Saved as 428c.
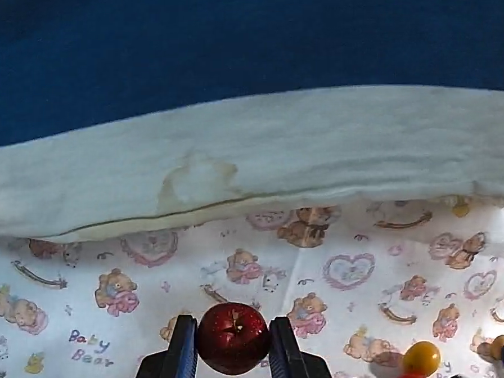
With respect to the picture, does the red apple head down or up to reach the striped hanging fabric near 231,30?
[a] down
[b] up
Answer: b
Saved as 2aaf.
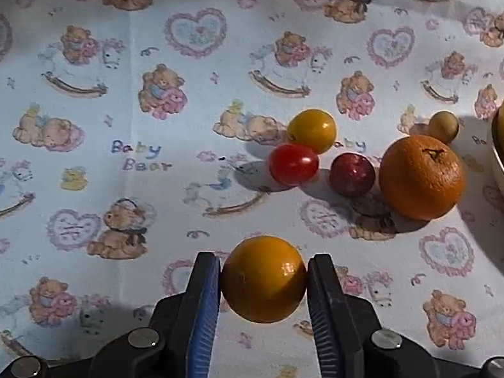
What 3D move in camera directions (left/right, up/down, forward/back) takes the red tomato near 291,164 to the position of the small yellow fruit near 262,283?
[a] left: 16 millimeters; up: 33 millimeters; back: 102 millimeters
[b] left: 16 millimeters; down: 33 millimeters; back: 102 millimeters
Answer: b
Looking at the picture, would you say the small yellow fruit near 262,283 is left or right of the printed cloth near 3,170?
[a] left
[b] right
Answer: b
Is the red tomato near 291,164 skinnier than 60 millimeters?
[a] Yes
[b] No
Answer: a
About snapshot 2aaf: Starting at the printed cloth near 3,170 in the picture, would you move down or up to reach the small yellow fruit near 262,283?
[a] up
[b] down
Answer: b
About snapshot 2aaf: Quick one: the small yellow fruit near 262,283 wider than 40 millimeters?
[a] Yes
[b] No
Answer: b
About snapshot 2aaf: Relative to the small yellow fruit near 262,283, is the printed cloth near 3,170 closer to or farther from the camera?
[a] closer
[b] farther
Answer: b
